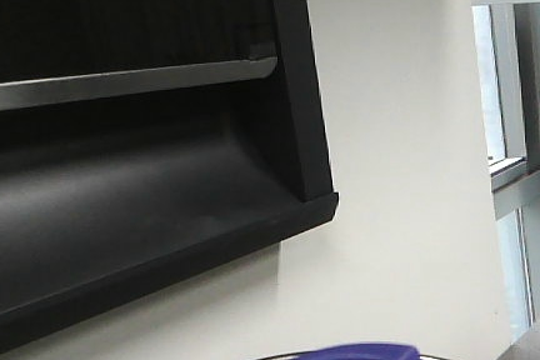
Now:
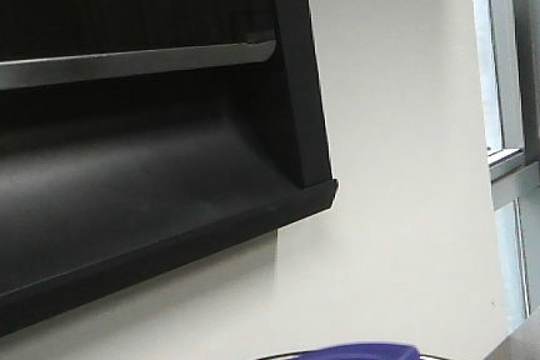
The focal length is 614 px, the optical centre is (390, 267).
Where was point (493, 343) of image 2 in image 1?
[497, 352]
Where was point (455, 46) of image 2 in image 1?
[456, 58]
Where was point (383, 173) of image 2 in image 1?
[384, 184]
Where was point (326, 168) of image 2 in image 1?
[328, 181]
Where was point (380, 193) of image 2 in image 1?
[382, 204]
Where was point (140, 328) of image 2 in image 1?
[144, 341]
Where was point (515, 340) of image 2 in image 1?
[519, 349]
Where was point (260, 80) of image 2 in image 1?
[262, 95]
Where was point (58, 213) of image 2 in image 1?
[62, 229]
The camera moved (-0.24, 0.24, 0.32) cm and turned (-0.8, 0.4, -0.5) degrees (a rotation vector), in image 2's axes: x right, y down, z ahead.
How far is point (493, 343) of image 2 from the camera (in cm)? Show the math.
Match in image 1: (497, 352)
Lens distortion: small
Corrected for the turn = (497, 352) rotated by (0.8, -0.4, 0.5) degrees = (492, 344)
Disparity in x = 492 - 493 = -1 px, too small to triangulate
Depth by eye ≈ 87.4 cm
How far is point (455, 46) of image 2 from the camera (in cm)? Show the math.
Match in image 1: (456, 58)
Lens distortion: small
Corrected for the turn = (456, 58) rotated by (0.8, -0.4, 0.5) degrees = (454, 49)
Disparity in y = 49 - 46 = 3 px, too small to triangulate
Depth by eye ≈ 74.2 cm
